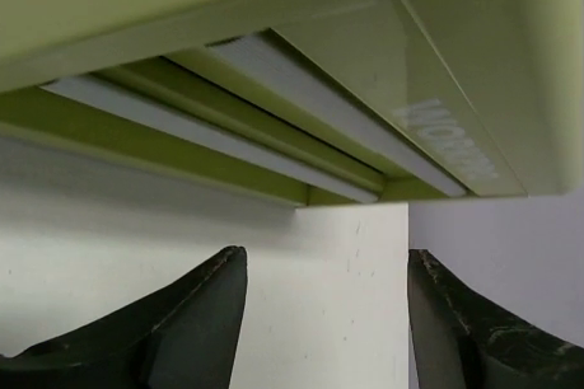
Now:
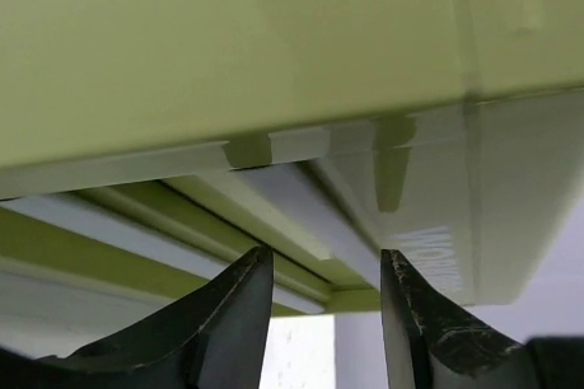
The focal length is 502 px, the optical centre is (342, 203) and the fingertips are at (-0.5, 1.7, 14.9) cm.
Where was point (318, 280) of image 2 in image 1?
[369, 170]
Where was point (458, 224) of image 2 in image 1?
[447, 97]
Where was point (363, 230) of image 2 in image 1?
[366, 108]
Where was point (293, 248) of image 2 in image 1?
[332, 135]
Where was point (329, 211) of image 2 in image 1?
[324, 87]
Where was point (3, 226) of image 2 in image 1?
[59, 110]
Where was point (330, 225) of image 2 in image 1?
[335, 104]
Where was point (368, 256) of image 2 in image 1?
[394, 142]
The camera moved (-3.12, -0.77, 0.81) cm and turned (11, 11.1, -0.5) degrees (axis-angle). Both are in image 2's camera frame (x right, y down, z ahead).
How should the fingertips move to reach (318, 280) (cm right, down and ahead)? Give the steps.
In image 1: (369, 170)
Lens distortion: small
With the camera's turn undone = (369, 170) rotated by (-11, -11.1, 0.5) degrees = (271, 267)
Disparity in x = 271 − 318 = -47 px
Pixels from centre = 271 − 342 = -71 px
Depth = (focal length × move right − pixels from centre × move ahead) ÷ disparity = (502 × (-3.12) − (-71) × 0.81) ÷ (-47) = (-1566.24 − (-57.51)) ÷ (-47) = -1508.73 ÷ (-47) = 32.1 cm
Right of the camera = (x − centre x) × depth ÷ focal length = (318 − 342) × 32.1 ÷ 502 = -1.5 cm
Down from the camera = (y − centre y) × depth ÷ focal length = (280 − 203) × 32.1 ÷ 502 = 4.9 cm
Offset = (right, down, depth) − fingertips = (-1.5, 4.9, 32.1) − (-0.5, 1.7, 14.9) = (-1.0, 3.2, 17.2) cm
Between the fingers? no
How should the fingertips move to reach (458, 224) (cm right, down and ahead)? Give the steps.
In image 1: (447, 97)
Lens distortion: small
With the camera's turn undone = (447, 97) rotated by (-11, -11.1, 0.5) degrees = (347, 197)
Disparity in x = 347 − 458 = -111 px
Pixels from centre = 347 − 342 = 5 px
Depth = (focal length × move right − pixels from centre × move ahead) ÷ disparity = (502 × (-3.12) − 5 × 0.81) ÷ (-111) = (-1566.24 − 4.05) ÷ (-111) = -1570.29 ÷ (-111) = 14.1 cm
Right of the camera = (x − centre x) × depth ÷ focal length = (458 − 342) × 14.1 ÷ 502 = 3.3 cm
Down from the camera = (y − centre y) × depth ÷ focal length = (224 − 203) × 14.1 ÷ 502 = 0.6 cm
Offset = (right, down, depth) − fingertips = (3.3, 0.6, 14.1) − (-0.5, 1.7, 14.9) = (3.8, -1.1, -0.8) cm
Between the fingers? maybe
